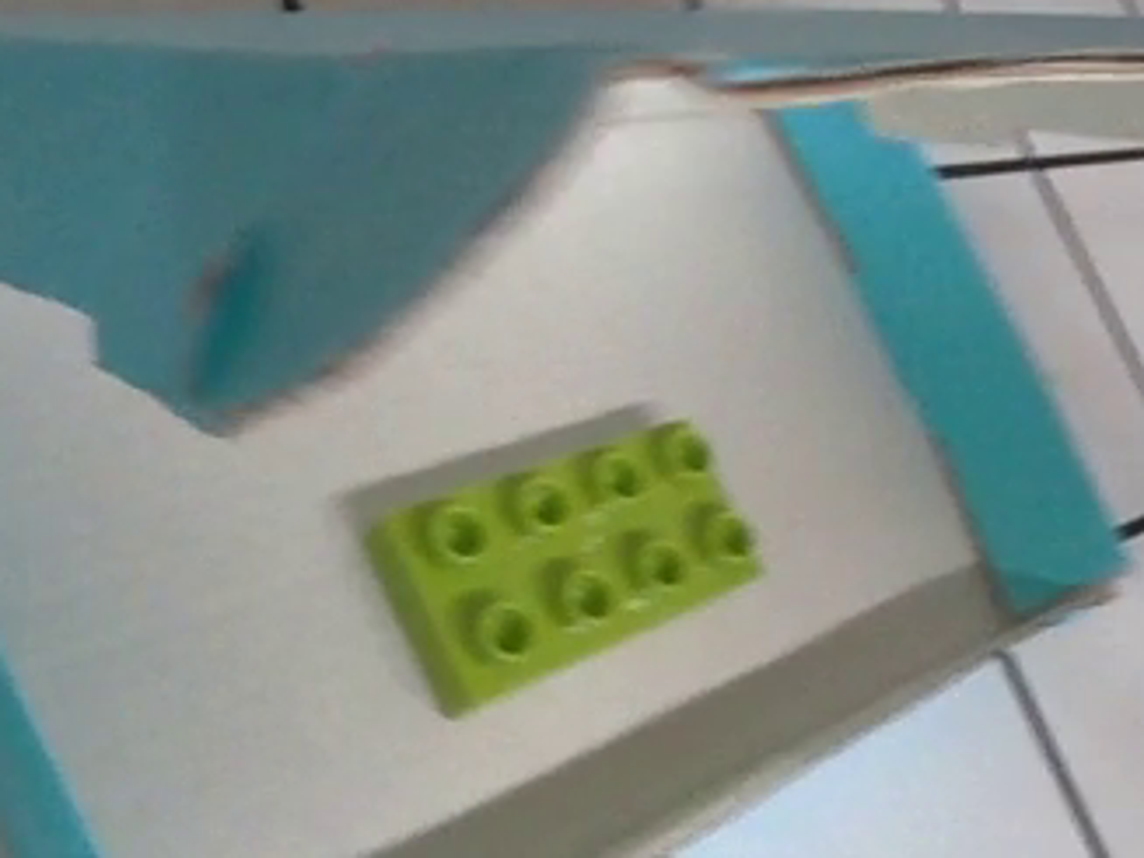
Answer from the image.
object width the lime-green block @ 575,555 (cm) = 3.2
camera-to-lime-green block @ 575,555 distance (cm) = 22.7
